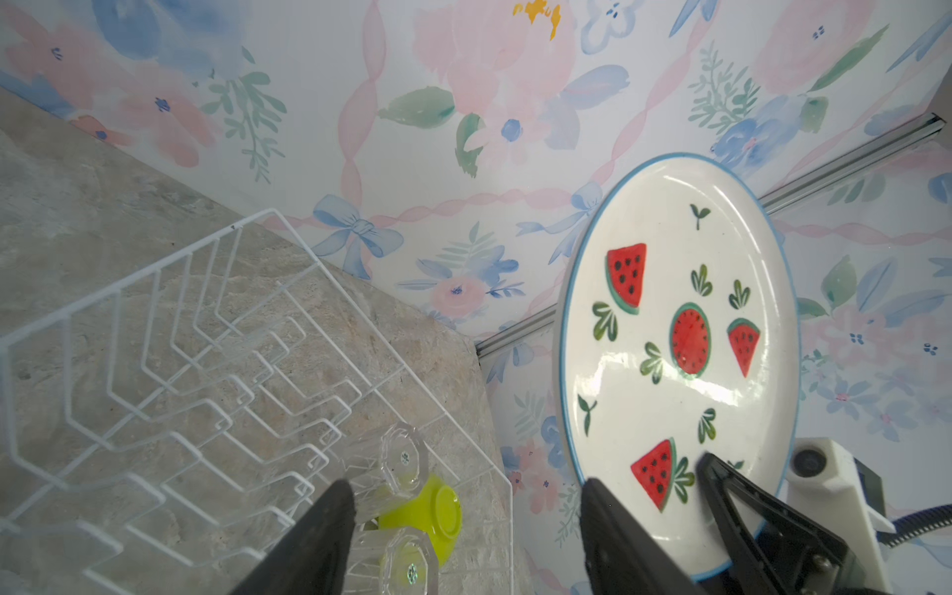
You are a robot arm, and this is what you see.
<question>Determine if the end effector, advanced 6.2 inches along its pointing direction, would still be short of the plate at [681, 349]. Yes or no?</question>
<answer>No</answer>
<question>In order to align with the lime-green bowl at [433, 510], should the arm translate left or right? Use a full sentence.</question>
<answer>Aligning the TCP with the lime-green bowl at [433, 510] requires a shift to the left.</answer>
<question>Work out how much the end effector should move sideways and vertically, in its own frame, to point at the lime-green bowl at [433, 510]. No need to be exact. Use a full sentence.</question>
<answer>To center the lime-green bowl at [433, 510] on the tool axis, the gripper moves 1 inch left and 11 inches down.</answer>
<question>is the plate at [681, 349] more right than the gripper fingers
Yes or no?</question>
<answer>Yes</answer>
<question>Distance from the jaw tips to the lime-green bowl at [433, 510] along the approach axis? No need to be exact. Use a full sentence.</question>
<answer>Along the tool axis, the lime-green bowl at [433, 510] sits beyond the tool tip by 7 inches.</answer>
